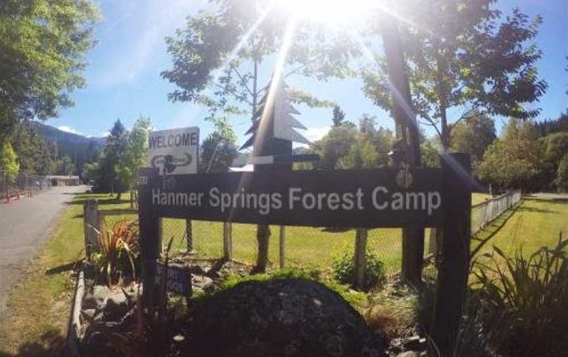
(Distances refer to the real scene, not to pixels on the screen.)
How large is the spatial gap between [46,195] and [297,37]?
4745 cm

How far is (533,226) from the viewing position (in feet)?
66.4

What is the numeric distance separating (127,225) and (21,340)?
4.07m

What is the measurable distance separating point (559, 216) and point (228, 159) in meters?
33.1

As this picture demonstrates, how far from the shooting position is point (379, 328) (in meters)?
4.61

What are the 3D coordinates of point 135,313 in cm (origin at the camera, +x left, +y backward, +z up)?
(149, -550, -135)

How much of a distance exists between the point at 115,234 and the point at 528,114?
38.3 feet

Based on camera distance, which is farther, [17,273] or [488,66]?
[488,66]

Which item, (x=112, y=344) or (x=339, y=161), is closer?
(x=112, y=344)

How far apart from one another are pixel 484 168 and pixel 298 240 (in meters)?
33.9

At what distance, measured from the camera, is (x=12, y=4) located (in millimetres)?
13555

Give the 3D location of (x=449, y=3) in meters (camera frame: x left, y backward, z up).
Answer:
(-2.57, -8.52, 2.71)

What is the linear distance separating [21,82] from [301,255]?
13319 millimetres

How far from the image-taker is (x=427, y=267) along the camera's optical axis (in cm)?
1069

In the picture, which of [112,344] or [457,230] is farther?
[112,344]

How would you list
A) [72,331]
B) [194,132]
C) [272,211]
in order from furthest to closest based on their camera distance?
[194,132] > [72,331] > [272,211]

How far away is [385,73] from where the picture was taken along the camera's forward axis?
12.9 metres

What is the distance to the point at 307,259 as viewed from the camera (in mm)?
12305

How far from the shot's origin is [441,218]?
370 cm

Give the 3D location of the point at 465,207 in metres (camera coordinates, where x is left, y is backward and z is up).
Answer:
(-1.21, -3.64, -0.19)

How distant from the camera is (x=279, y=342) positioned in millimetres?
3783

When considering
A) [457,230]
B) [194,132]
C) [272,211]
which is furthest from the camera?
[194,132]

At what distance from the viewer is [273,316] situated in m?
3.92
